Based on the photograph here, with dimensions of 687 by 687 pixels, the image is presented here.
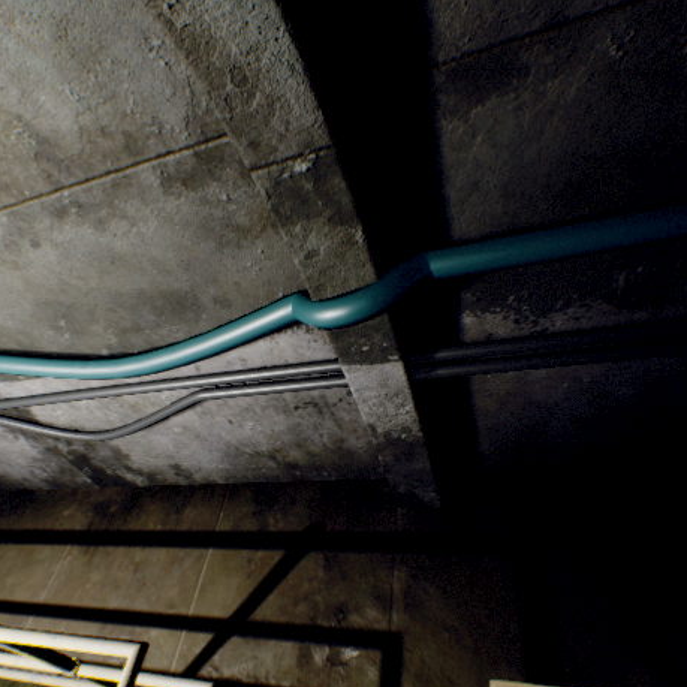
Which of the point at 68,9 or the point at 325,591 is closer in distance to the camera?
the point at 68,9

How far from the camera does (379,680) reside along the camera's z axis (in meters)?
2.22

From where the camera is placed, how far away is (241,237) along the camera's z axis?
1919mm

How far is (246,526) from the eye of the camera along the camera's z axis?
10.1ft

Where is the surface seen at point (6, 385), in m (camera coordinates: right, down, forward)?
(-2.14, 0.27, 2.88)

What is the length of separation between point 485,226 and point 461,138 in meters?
0.34

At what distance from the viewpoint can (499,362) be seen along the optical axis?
2113 millimetres

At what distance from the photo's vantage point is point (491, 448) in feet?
8.96

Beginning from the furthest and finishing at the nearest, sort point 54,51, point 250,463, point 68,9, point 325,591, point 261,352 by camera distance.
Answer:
point 250,463, point 325,591, point 261,352, point 54,51, point 68,9

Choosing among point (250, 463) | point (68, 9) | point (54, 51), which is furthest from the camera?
point (250, 463)

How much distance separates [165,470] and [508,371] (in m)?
2.50

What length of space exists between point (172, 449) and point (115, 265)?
60.9 inches

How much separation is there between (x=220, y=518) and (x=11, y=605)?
1667 mm

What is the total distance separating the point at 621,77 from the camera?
1.43 metres

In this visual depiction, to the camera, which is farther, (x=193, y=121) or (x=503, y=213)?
(x=503, y=213)

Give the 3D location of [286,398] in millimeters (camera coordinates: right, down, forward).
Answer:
(-325, 321, 2643)

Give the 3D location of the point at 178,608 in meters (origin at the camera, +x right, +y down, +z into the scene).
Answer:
(-1.03, 1.66, 2.76)

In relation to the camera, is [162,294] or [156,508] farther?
[156,508]

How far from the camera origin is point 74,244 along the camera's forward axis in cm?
201

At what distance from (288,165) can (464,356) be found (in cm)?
112

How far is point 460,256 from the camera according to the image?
1.74 metres

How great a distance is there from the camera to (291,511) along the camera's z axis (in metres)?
3.08

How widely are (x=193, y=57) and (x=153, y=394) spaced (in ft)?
6.64
